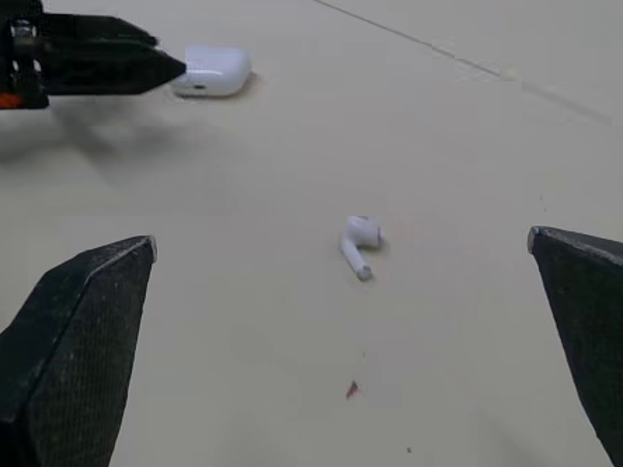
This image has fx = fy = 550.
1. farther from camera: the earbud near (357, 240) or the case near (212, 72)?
the case
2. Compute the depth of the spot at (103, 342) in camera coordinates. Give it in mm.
~77mm
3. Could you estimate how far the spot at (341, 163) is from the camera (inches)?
~11.7in
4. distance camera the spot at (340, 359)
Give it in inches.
~8.1in
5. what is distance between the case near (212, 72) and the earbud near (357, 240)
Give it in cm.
~17.3cm
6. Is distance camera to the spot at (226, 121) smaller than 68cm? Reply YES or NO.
YES
